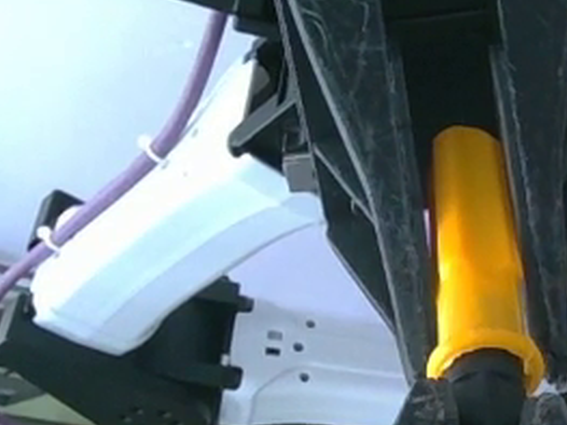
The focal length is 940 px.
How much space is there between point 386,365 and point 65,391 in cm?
17.0

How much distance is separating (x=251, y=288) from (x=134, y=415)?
43.1 cm

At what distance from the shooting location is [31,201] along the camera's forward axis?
0.880 meters

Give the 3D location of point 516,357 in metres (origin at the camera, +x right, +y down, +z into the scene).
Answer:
(0.037, 0.023, 0.146)

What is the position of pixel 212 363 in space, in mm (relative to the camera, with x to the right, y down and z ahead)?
(-36, 82, 524)

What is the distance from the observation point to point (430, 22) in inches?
8.19

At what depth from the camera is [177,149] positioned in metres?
0.411

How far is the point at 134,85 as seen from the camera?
78.8 cm

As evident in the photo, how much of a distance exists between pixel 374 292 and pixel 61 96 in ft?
2.067

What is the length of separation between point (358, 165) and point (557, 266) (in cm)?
4.3

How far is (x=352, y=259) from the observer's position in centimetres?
22.3

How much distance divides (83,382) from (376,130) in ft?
1.151

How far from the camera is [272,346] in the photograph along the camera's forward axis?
1.763ft

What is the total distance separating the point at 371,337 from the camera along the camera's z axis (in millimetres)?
551

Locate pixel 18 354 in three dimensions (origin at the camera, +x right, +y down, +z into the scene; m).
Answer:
(-0.123, 0.070, 0.487)

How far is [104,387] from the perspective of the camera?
0.501 m

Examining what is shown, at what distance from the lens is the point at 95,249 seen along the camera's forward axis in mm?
450

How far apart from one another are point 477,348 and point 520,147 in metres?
0.047
